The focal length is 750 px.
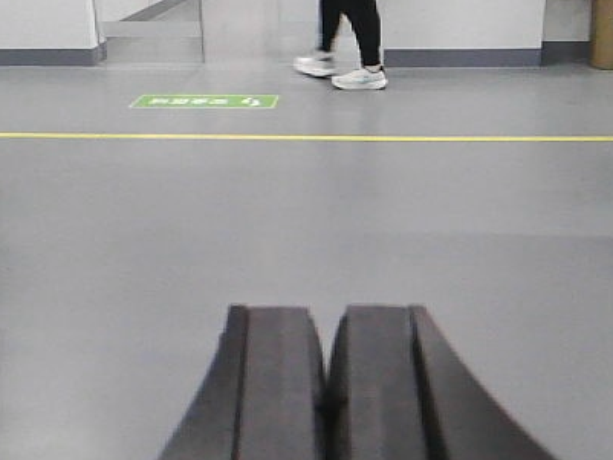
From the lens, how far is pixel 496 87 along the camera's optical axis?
394.4cm

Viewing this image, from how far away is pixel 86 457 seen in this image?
4.862 ft

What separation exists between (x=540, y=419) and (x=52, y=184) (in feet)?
6.440

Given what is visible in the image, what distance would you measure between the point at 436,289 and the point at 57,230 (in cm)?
121.7

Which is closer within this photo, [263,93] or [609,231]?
[609,231]

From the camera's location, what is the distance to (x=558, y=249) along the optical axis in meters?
2.208

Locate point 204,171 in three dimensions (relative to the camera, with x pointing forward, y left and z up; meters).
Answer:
(2.877, 0.391, 0.223)

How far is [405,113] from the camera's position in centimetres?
353.8

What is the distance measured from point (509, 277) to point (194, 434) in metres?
2.061

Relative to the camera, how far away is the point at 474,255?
2183 millimetres

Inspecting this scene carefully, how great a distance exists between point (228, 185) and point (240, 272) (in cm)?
68.0

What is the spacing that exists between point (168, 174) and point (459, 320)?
1.393 metres

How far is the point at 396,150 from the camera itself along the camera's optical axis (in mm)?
3041

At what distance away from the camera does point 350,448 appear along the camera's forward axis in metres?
0.086

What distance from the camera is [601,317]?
6.143 ft

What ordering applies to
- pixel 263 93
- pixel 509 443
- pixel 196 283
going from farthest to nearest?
pixel 263 93 → pixel 196 283 → pixel 509 443

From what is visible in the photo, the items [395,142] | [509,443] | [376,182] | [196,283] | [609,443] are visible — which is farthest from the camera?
[395,142]

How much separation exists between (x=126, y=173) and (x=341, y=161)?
83.1cm

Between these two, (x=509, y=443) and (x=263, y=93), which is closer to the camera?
(x=509, y=443)

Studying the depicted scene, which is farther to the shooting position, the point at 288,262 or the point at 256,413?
the point at 288,262

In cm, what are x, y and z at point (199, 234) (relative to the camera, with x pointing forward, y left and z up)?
(236.0, 33.2, -1.3)

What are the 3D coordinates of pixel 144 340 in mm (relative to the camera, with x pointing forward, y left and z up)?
(1836, 384, -259)

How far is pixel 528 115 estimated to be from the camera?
346.5cm
